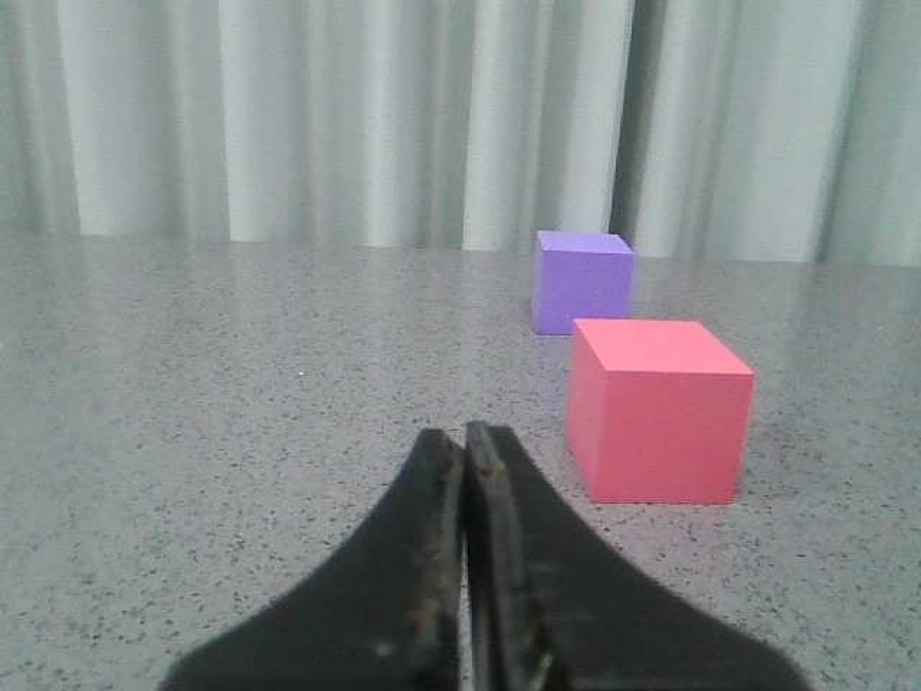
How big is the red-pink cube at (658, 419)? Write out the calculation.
True size: about 8.2 cm
Edges: (656, 501), (662, 321)
Size in the image = sqrt((662 - 656)^2 + (501 - 321)^2) = 180 px
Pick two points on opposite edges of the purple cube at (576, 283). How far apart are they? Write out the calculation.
True size: about 6.5 cm
Edges: (534, 281), (631, 286)
Size in the image = sqrt((631 - 534)^2 + (286 - 281)^2) = 97 px
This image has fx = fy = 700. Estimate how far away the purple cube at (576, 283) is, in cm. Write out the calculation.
Depth = focal length * true size / size in the image = 700 * 6.5 / 97 = 46.9 cm
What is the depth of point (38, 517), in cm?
27.3
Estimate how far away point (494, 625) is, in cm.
8.3
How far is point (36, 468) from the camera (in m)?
0.30
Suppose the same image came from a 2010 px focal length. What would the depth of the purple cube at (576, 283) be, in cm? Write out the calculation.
Depth = focal length * true size / size in the image = 2010 * 6.5 / 97 = 134.7 cm
